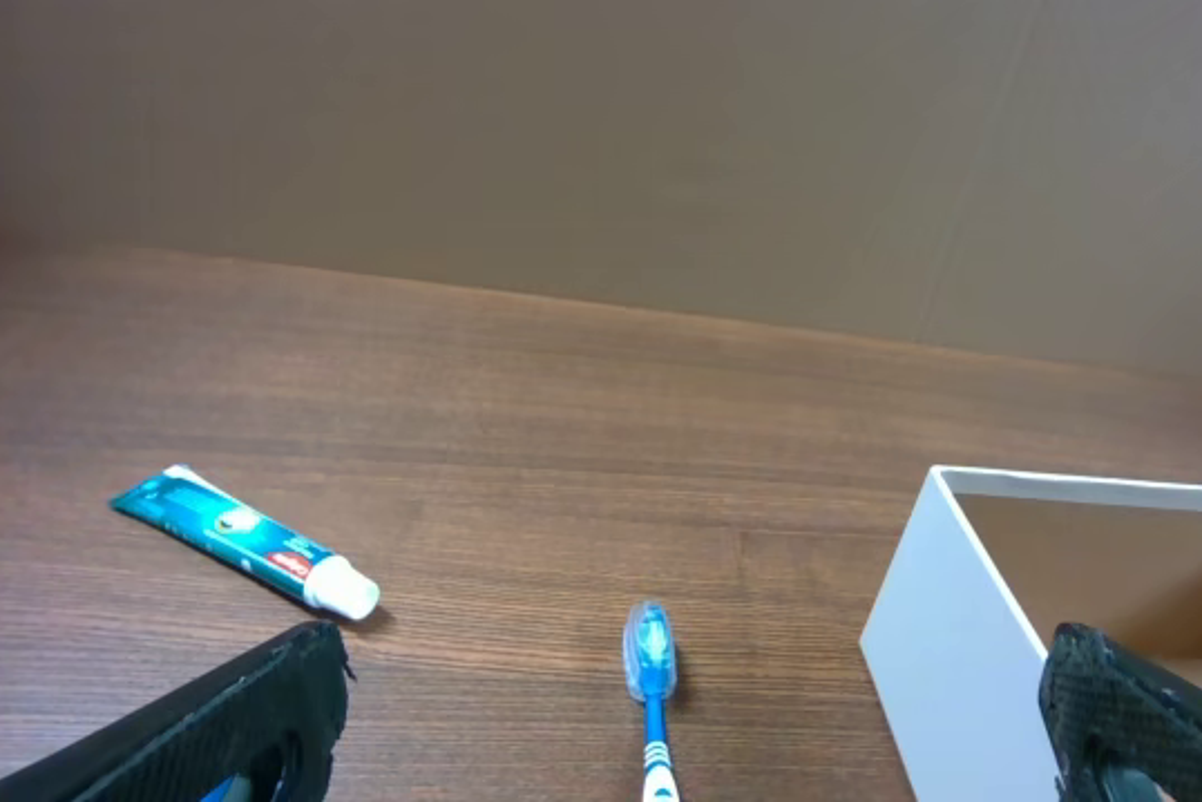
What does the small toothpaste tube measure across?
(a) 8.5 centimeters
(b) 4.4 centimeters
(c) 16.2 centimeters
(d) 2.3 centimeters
(d) 2.3 centimeters
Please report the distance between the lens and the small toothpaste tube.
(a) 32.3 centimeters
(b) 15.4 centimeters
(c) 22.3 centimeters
(a) 32.3 centimeters
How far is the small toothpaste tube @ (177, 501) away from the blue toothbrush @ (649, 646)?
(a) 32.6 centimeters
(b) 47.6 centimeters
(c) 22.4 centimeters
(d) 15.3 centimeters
(c) 22.4 centimeters
